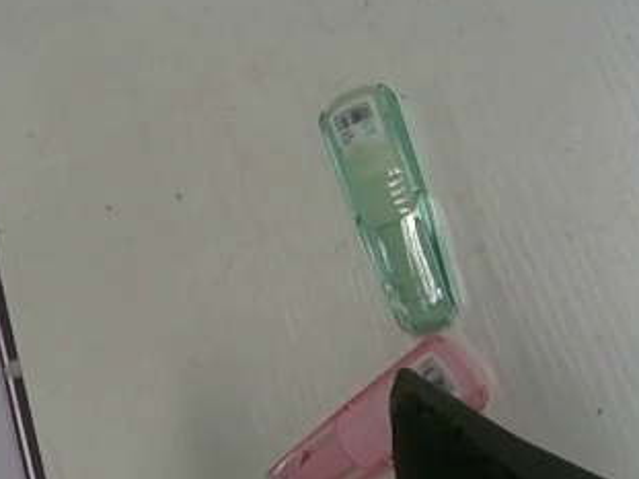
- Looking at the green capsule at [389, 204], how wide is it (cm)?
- 2.5 centimetres
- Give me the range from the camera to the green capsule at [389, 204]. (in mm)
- 265 millimetres
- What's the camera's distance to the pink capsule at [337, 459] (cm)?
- 26.8 centimetres
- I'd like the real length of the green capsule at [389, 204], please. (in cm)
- 8.5 centimetres
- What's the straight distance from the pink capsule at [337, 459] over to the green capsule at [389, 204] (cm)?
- 8.6 centimetres
